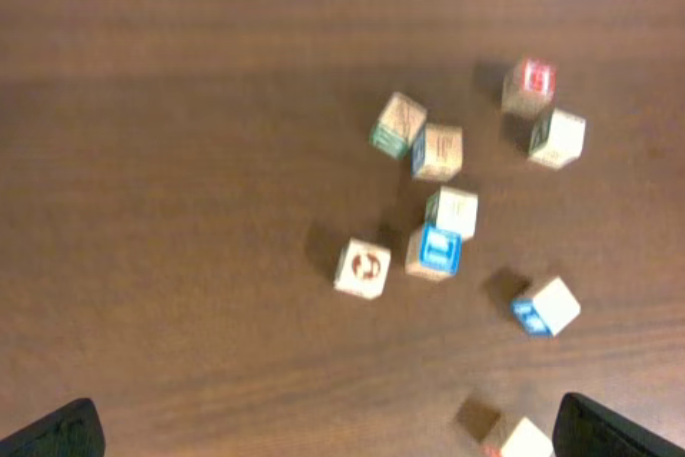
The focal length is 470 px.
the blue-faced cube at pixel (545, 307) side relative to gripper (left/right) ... Right
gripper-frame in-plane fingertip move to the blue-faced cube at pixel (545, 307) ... 16.0 centimetres to the right, then 11.2 centimetres down
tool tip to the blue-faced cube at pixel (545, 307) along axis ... 22.3 centimetres
